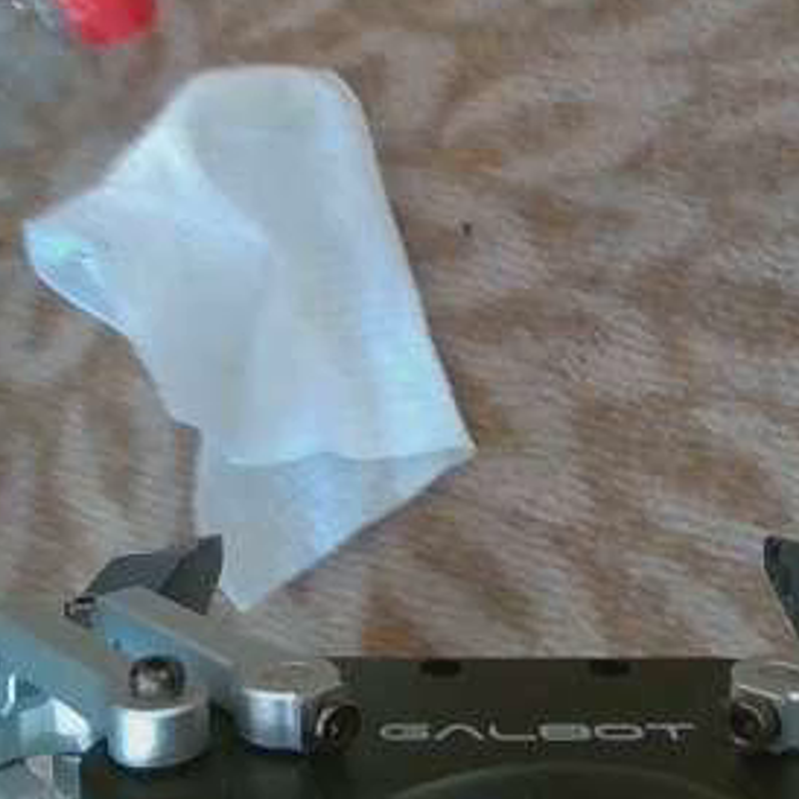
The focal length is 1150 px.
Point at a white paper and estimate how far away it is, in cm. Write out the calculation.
Pixel: (237, 243)
Endpoints: (158, 119), (389, 511)
Size in pixels = sqrt((389 - 158)**2 + (511 - 119)**2) = 455 px
Actual size ~ 11.2 cm
Depth = focal length * actual size / size in pixels = 1150 * 11.2 / 455 = 28.3 cm
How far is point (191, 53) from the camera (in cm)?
34.2
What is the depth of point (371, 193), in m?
0.30
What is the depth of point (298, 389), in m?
0.29
